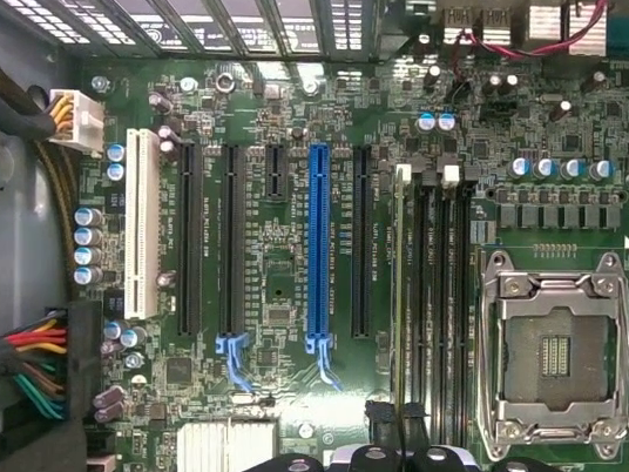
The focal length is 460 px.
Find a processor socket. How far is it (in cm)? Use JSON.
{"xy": [555, 358], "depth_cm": 22.9}
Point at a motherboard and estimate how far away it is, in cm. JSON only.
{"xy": [433, 234], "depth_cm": 22.8}
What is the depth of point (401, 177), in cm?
20.9
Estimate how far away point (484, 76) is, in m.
0.23
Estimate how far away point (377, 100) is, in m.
0.23
